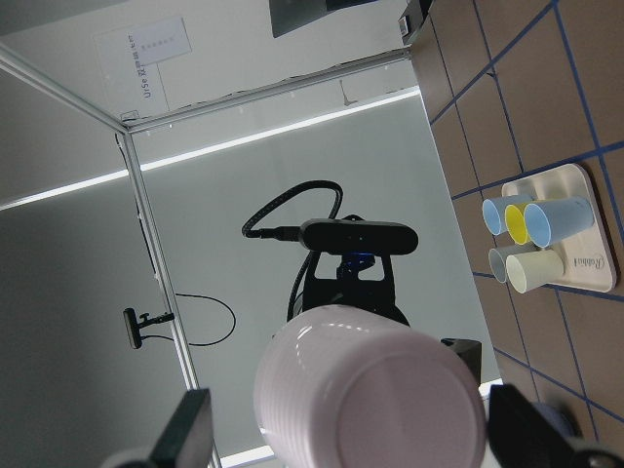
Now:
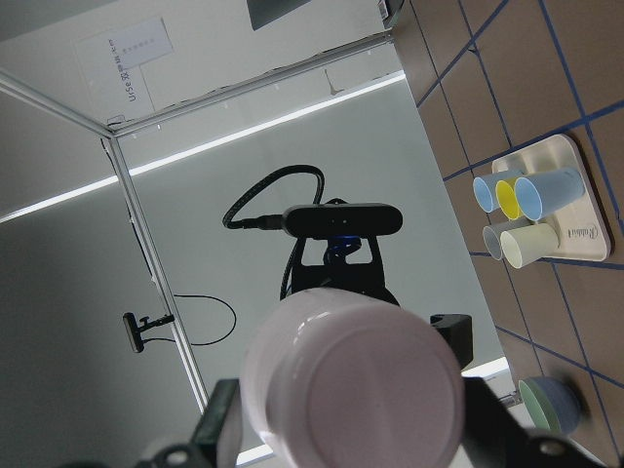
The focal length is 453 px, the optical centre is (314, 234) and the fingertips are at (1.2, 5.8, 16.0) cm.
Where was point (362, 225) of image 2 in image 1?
[377, 243]
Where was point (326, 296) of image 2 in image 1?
[346, 317]
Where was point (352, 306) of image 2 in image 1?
[378, 332]
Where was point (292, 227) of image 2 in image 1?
[309, 241]
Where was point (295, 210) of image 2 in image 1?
[313, 224]
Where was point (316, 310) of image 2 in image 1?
[342, 333]
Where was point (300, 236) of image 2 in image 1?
[316, 250]
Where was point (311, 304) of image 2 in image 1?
[334, 325]
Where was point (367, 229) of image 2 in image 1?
[382, 248]
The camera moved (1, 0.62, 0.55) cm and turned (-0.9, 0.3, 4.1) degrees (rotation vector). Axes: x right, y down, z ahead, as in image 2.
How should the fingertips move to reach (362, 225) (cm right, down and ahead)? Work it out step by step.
Match in image 1: (377, 243)
Lens distortion: small
Without the rotation = (377, 243) rotated by (0.9, -0.3, -4.1) degrees = (375, 231)
Shift in x = 375 - 362 = 13 px
Pixels from centre = 375 - 314 = 61 px
Depth = (focal length * move right - pixels from centre * move ahead) / shift = (453 * 1 - 61 * 0.55) / 13 = (453 - 33.55) / 13 = 419.45 / 13 = 32.3 cm
Right of the camera = (x - centre x) * depth / focal length = (362 - 314) * 32.3 / 453 = 3.4 cm
Down from the camera = (y - centre y) * depth / focal length = (225 - 234) * 32.3 / 453 = -0.6 cm
From the fingertips = (right, down, depth) - fingertips = (3.4, -0.6, 32.3) - (1.2, 5.8, 16.0) = (2.2, -6.4, 16.3) cm
Between the fingers? no
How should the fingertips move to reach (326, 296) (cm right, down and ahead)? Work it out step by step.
Match in image 1: (346, 317)
Lens distortion: small
Without the rotation = (346, 317) rotated by (0.9, -0.3, -4.1) degrees = (349, 307)
Shift in x = 349 - 326 = 23 px
Pixels from centre = 349 - 314 = 35 px
Depth = (focal length * move right - pixels from centre * move ahead) / shift = (453 * 1 - 35 * 0.55) / 23 = (453 - 19.25) / 23 = 433.75 / 23 = 18.9 cm
Right of the camera = (x - centre x) * depth / focal length = (326 - 314) * 18.9 / 453 = 0.5 cm
Down from the camera = (y - centre y) * depth / focal length = (296 - 234) * 18.9 / 453 = 2.6 cm
From the fingertips = (right, down, depth) - fingertips = (0.5, 2.6, 18.9) - (1.2, 5.8, 16.0) = (-0.7, -3.2, 2.9) cm
Between the fingers? no
